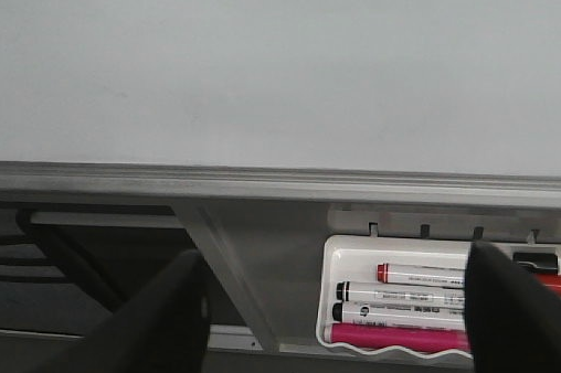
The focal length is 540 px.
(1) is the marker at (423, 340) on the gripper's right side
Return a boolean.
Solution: True
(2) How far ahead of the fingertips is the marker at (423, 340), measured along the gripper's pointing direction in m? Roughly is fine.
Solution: ~0.21 meters.
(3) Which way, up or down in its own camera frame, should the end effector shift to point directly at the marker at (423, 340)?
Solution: Down.
